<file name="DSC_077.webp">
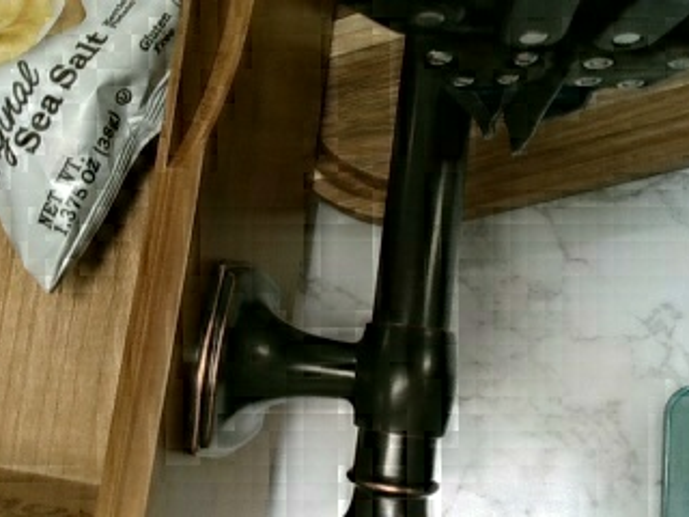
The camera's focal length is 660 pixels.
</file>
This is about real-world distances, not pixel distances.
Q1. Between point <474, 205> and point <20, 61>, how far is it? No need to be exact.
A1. About 16 cm

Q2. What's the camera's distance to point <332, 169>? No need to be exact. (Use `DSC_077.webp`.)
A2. About 25 cm

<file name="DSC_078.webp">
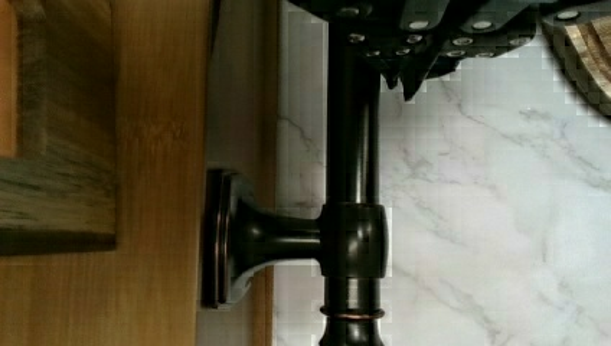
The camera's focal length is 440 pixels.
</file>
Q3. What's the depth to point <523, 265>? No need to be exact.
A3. About 27 cm

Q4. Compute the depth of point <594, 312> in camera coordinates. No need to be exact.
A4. About 26 cm

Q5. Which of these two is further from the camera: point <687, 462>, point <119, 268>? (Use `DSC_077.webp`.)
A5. Point <119, 268>

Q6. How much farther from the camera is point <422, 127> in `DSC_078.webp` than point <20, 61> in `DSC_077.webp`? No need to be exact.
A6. 6 cm

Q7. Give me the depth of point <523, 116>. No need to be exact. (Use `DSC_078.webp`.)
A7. About 28 cm

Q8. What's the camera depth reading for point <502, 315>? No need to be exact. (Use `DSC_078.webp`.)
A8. About 26 cm

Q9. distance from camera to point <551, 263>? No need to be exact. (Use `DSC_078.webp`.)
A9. About 27 cm

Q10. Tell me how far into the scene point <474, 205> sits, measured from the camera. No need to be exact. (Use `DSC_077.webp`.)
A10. About 25 cm

